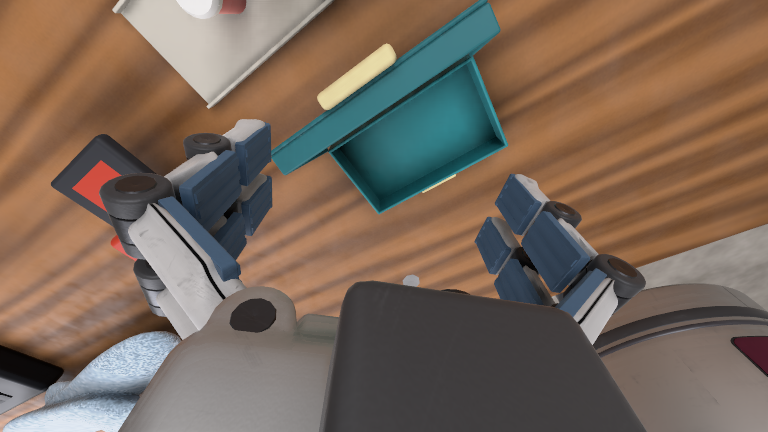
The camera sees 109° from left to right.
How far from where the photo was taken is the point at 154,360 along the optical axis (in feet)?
1.46

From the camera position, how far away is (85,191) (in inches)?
10.56

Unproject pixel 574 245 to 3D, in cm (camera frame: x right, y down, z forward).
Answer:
(6.8, 1.0, 9.8)

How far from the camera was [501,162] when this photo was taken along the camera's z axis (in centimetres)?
30.5

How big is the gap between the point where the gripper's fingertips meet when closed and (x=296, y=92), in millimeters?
175

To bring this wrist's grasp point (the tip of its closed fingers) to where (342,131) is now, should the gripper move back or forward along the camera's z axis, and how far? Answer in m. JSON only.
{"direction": "forward", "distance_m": 0.019}

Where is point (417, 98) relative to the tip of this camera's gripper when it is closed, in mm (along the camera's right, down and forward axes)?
(31, -98, 114)

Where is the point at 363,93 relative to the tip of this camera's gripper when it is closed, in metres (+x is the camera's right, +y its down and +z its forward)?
(-0.013, -0.056, 0.009)

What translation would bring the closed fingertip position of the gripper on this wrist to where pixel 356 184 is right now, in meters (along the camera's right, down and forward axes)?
(-0.030, -0.019, 0.140)

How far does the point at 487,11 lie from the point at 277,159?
144 mm

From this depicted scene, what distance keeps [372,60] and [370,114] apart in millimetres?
28

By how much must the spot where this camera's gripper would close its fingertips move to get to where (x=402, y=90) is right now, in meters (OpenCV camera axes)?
(0.009, -0.056, 0.005)

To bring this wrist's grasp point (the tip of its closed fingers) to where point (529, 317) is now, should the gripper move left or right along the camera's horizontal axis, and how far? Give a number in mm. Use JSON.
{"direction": "right", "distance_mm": 17}

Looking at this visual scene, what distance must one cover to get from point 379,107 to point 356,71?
22 millimetres

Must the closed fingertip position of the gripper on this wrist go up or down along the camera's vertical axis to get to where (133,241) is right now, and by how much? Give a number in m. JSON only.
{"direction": "down", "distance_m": 0.021}

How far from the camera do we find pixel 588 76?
0.26 meters

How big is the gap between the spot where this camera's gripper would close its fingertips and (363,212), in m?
0.20

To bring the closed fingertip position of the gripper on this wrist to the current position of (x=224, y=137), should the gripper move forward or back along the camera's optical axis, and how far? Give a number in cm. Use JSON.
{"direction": "back", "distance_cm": 4.4}

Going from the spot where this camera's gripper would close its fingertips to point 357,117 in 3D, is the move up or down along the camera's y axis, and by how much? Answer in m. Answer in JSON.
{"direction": "up", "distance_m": 0.044}

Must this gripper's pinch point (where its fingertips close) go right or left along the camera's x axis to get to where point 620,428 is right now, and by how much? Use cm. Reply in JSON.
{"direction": "right", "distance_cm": 2.1}
